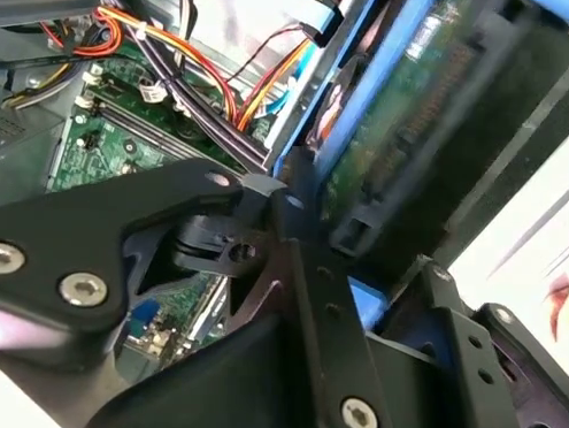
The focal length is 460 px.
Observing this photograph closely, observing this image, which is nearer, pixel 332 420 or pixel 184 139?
pixel 332 420

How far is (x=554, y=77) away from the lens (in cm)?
10.2

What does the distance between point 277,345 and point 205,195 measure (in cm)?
4.0

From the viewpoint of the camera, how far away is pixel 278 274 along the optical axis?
9.5 cm

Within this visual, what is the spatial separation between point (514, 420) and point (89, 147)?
37.7 centimetres

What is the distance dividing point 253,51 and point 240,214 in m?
0.268

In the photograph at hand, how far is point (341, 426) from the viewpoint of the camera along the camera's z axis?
6.0 cm

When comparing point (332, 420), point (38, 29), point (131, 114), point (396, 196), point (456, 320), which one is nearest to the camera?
point (332, 420)

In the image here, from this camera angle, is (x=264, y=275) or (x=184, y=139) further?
(x=184, y=139)

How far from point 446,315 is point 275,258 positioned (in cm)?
4.0

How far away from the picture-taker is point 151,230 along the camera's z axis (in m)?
0.090

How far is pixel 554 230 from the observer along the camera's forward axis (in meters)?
0.379

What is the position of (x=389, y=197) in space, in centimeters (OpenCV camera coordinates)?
(2.8, -0.4, 12.0)

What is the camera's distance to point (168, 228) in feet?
0.312

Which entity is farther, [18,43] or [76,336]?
[18,43]

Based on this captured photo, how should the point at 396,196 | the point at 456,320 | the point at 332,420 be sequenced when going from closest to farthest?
the point at 332,420 < the point at 456,320 < the point at 396,196

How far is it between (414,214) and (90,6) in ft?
0.914

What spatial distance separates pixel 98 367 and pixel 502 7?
10.6 cm

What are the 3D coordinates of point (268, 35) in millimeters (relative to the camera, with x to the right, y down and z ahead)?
(-12, -132, 341)

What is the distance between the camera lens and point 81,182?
1.329 ft

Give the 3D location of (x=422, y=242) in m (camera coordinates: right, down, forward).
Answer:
(0.038, 0.008, 0.124)

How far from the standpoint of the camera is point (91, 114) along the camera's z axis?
0.358 meters

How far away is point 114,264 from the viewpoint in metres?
0.075
